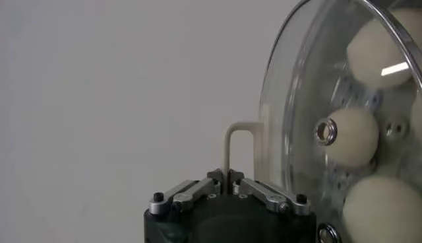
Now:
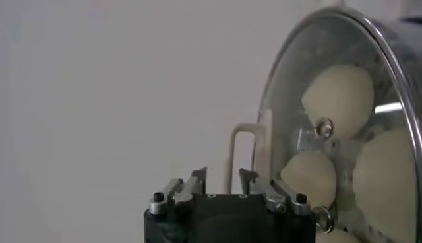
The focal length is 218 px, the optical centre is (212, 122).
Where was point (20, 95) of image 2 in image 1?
[44, 80]
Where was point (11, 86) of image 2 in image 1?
[35, 72]
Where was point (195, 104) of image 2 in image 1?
[214, 85]
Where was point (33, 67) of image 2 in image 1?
[55, 52]
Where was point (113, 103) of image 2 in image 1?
[133, 85]
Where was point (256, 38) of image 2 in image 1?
[275, 17]
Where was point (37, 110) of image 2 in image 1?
[60, 94]
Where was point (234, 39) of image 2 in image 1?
[252, 19]
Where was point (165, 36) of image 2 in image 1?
[182, 17]
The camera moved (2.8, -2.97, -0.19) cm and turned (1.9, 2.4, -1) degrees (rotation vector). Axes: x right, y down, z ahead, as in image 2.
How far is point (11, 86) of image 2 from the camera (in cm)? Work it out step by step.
In image 1: (35, 72)
Lens distortion: small
Without the rotation = (35, 72) rotated by (-1.9, -2.4, 1) degrees = (22, 75)
Parallax in x = 22 − 11 = 11 px
Pixels from centre = 22 − 212 = -190 px
Depth = (focal length × move right − pixels from centre × move ahead) / parallax = (218 × 2.8 − (-190) × (-0.19)) / 11 = (610.4 − 36.1) / 11 = 574.3 / 11 = 52.2 cm
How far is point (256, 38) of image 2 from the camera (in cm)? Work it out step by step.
In image 1: (275, 17)
Lens distortion: small
Without the rotation = (275, 17) rotated by (-1.9, -2.4, 1) degrees = (266, 28)
Parallax in x = 266 − 256 = 10 px
Pixels from centre = 266 − 212 = 54 px
Depth = (focal length × move right − pixels from centre × move ahead) / parallax = (218 × 2.8 − 54 × (-0.19)) / 10 = (610.4 − (-10.26)) / 10 = 620.66 / 10 = 62.1 cm
